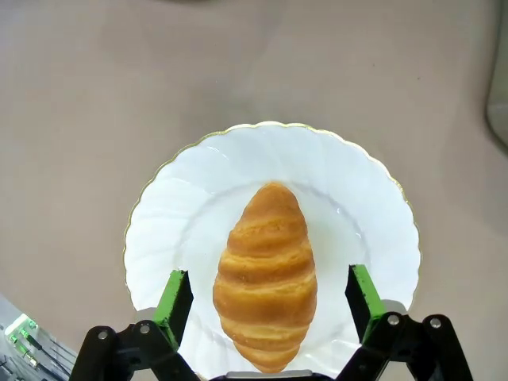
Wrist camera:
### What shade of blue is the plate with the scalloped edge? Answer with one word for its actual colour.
White

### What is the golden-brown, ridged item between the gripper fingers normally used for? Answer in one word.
Eating

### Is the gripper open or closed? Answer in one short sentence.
The gripper is open.

### Of the two, the bread at (266,274) and the round white plate at (191,206), which is closest to the camera?
bread

### Does the bread at (266,274) have a width larger than 0.1 meters?
nope

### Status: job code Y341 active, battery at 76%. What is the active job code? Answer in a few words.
Job code Y341

